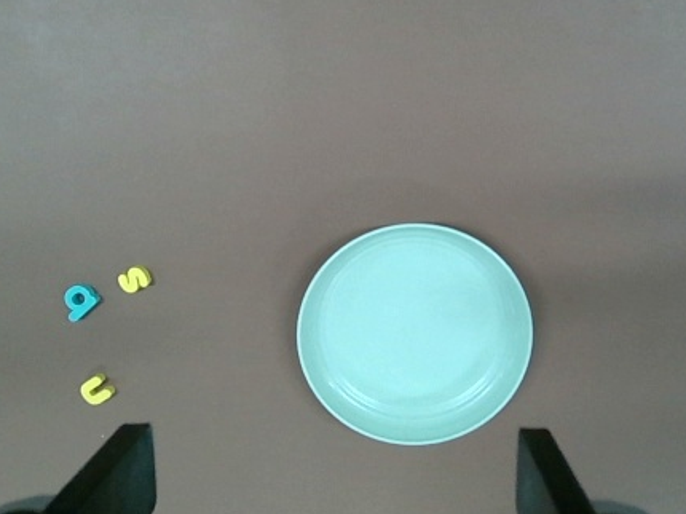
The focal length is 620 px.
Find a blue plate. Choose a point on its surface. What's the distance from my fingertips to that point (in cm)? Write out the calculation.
Where the fingertips would meet: at (341, 441), depth ≈ 16.4 cm
Blue plate: at (415, 329), depth ≈ 53.8 cm
Ahead = object depth - fingertip depth = 53.8 - 16.4 = 37.4 cm
Right of the fingertips ≈ 4.0 cm
Down from the fingertips ≈ 3.9 cm
Straight-line distance = sqrt(ahead^2 + right^2 + down^2) = sqrt(37.4^2 + 4.0^2 + 3.9^2) = 37.8 cm
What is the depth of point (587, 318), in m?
0.54
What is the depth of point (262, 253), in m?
0.53
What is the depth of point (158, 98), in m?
0.50
